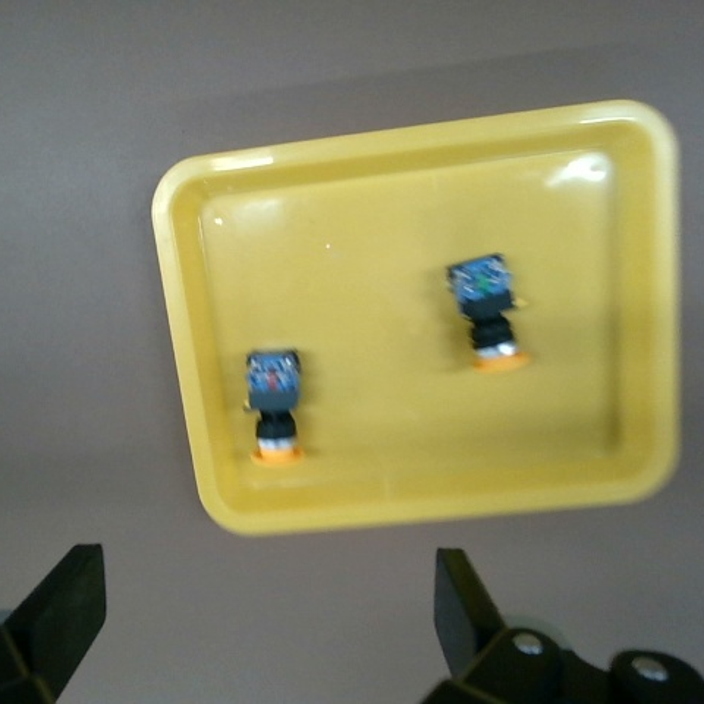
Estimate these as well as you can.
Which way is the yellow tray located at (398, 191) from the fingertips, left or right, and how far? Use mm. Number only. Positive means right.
71
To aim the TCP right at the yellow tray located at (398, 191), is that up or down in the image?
up
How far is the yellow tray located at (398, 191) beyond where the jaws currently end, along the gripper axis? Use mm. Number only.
241
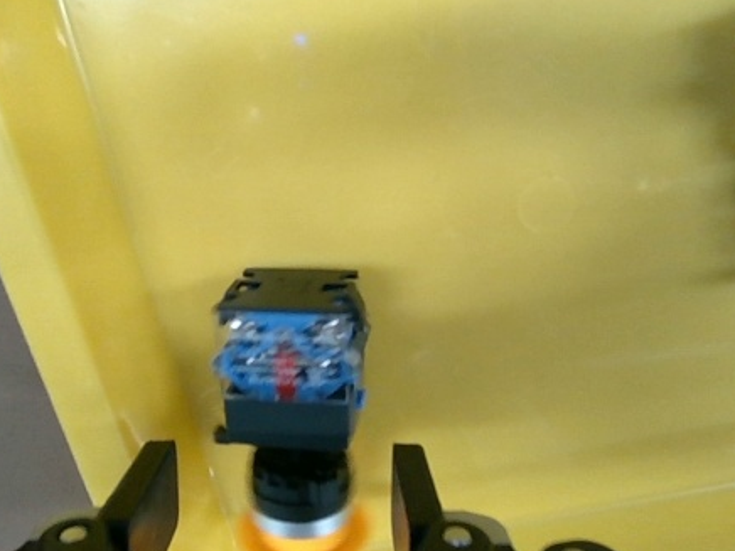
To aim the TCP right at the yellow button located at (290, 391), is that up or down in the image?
up
